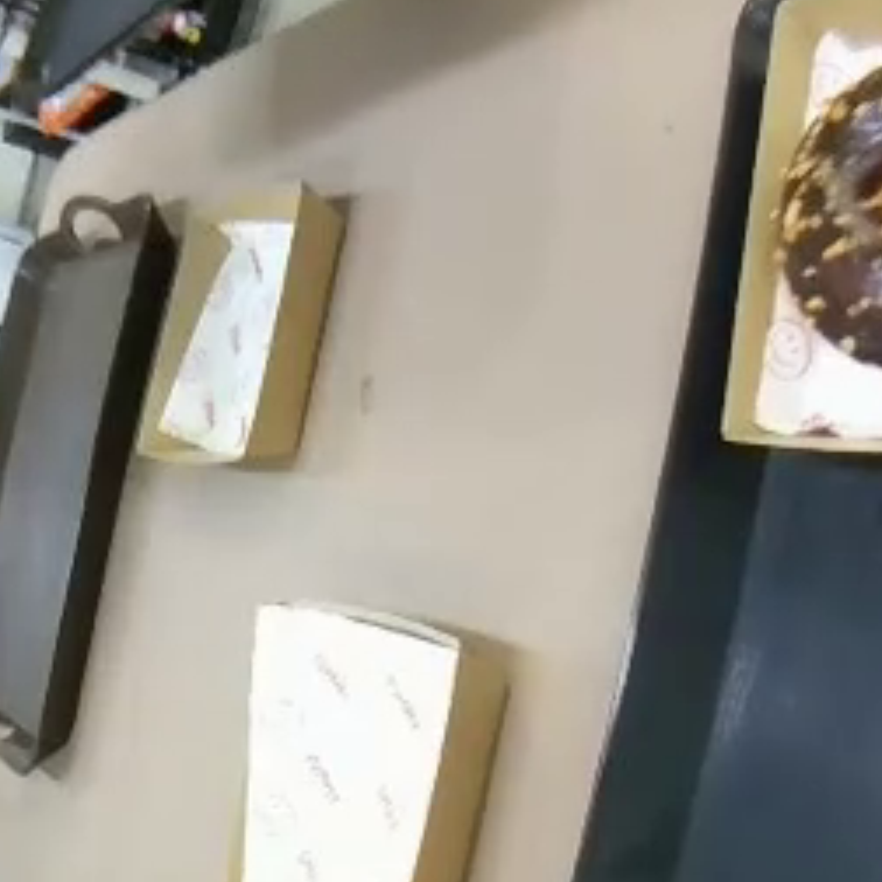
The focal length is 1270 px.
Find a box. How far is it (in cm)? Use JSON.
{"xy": [313, 222], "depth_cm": 60.3}
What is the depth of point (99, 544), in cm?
79.1
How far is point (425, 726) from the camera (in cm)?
48.7
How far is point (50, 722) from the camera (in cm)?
78.6
